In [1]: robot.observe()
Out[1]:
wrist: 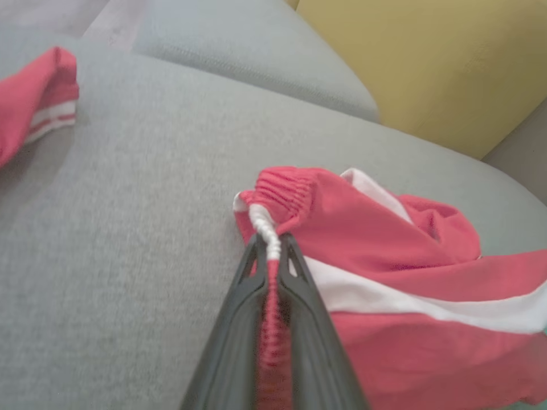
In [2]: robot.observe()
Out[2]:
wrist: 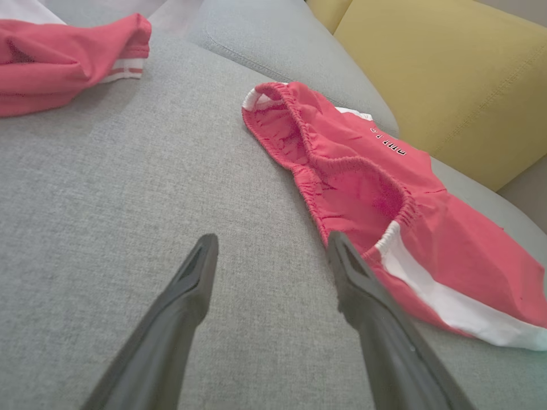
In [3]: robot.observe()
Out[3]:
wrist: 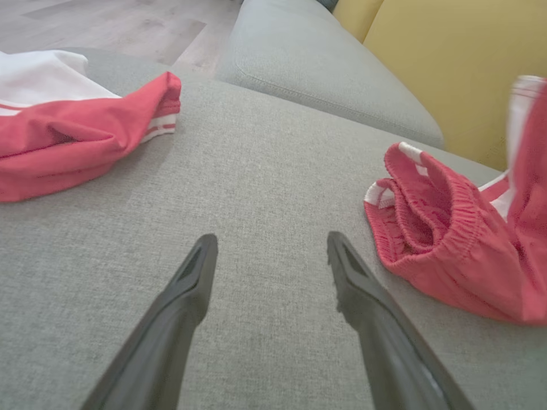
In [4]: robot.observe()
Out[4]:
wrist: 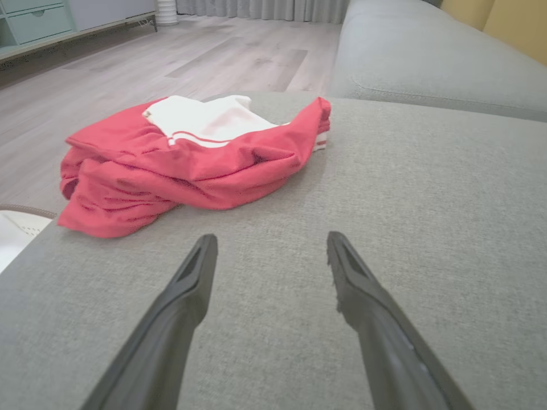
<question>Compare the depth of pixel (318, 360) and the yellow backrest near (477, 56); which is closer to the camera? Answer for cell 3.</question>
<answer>Pixel (318, 360).</answer>
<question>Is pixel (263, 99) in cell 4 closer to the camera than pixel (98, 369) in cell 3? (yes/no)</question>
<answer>No.</answer>
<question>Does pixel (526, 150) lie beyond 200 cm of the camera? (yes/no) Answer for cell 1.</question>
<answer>No.</answer>
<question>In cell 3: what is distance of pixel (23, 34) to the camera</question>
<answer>109.0 cm.</answer>
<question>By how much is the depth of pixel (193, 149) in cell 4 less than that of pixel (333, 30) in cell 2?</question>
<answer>127.4 cm.</answer>
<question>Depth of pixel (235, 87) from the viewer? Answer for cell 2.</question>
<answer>30.4 cm.</answer>
